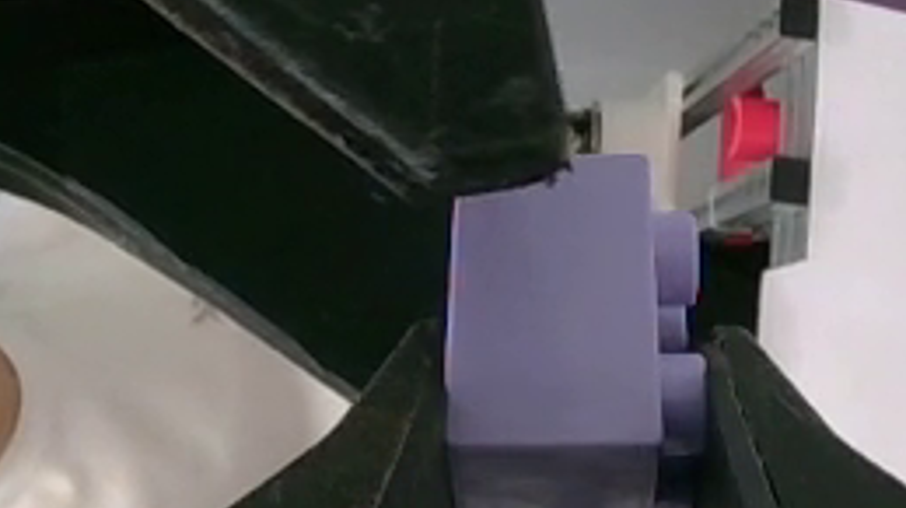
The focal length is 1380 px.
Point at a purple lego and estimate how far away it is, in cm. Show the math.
Position in the image: (557, 380)
Endpoints: (447, 370), (706, 363)
Size in pixels = sqrt((706 - 447)**2 + (370 - 363)**2) = 259 px
True size ~ 2.3 cm
Distance = focal length * true size / size in pixels = 1380 * 2.3 / 259 = 12.3 cm
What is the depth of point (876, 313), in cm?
73.5
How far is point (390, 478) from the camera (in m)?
0.098
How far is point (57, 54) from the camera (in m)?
0.181
